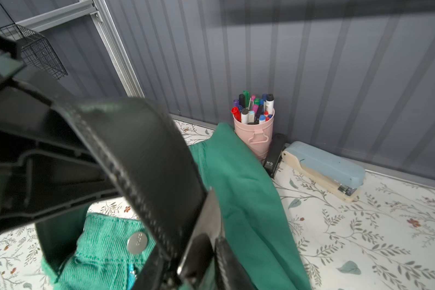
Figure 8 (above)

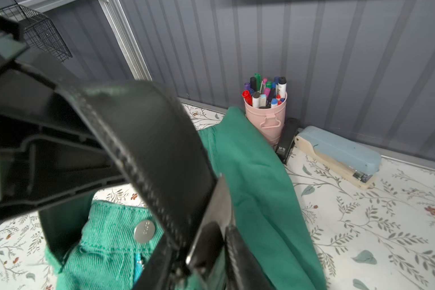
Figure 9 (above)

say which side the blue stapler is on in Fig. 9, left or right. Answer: right
